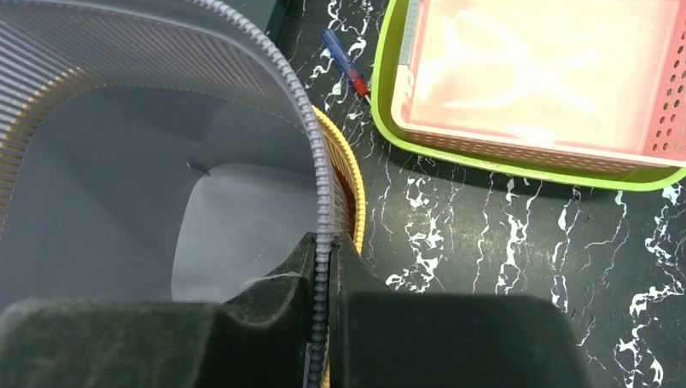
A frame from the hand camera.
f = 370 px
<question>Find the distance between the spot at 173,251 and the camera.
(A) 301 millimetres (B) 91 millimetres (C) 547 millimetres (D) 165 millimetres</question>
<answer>A</answer>
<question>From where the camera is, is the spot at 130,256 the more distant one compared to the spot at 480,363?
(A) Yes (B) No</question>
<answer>A</answer>
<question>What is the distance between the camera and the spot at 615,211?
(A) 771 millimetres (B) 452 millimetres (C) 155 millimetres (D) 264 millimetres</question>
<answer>B</answer>
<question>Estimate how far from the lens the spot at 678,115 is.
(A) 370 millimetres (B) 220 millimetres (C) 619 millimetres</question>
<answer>A</answer>
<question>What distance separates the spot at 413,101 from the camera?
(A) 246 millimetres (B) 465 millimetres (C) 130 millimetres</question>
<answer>B</answer>
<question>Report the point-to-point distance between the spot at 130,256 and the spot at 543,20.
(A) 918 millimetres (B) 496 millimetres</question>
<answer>B</answer>
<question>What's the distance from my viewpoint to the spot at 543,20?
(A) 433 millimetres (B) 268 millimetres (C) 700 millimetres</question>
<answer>A</answer>
